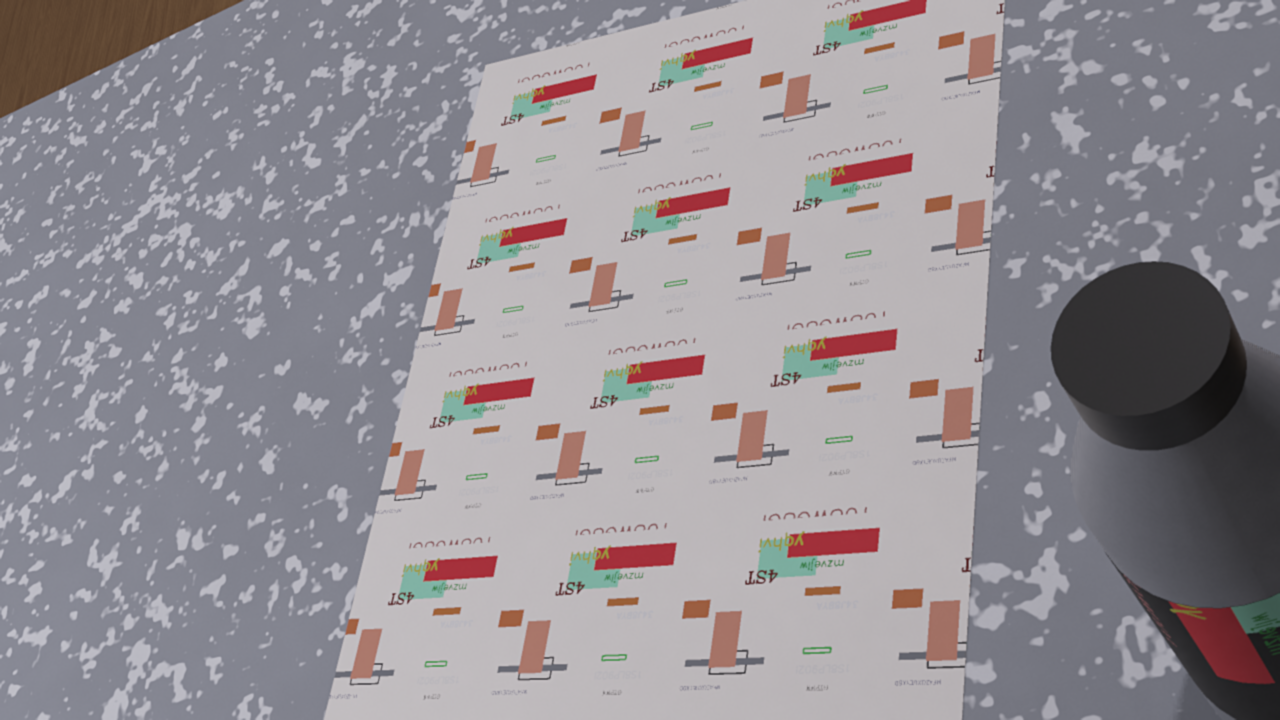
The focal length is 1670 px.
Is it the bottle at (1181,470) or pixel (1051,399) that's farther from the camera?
pixel (1051,399)

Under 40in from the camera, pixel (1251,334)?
yes

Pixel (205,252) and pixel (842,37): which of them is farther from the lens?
pixel (205,252)

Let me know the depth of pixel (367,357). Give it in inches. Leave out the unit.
23.6

